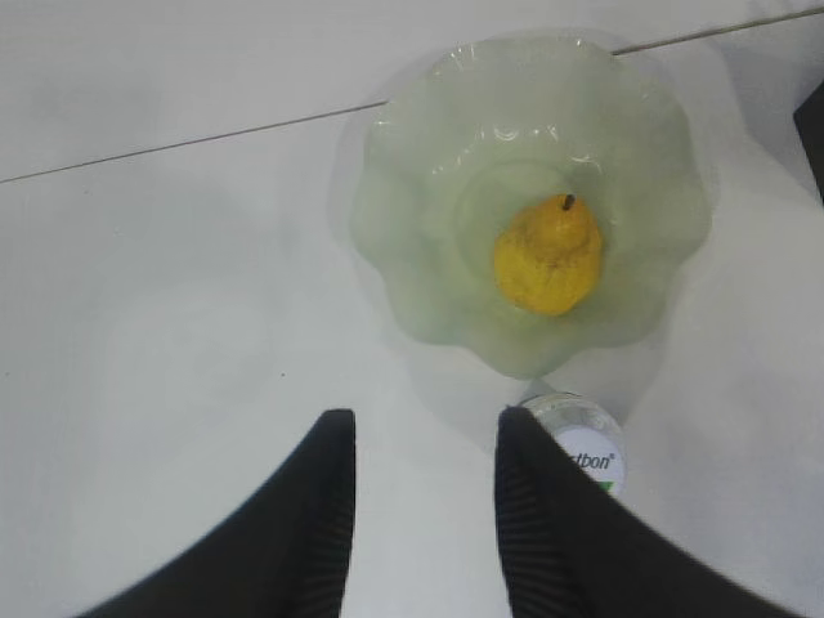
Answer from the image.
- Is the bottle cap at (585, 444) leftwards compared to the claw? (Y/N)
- N
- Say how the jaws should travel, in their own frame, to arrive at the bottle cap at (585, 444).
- 6.3 cm right, 6.9 cm down and 10.3 cm forward
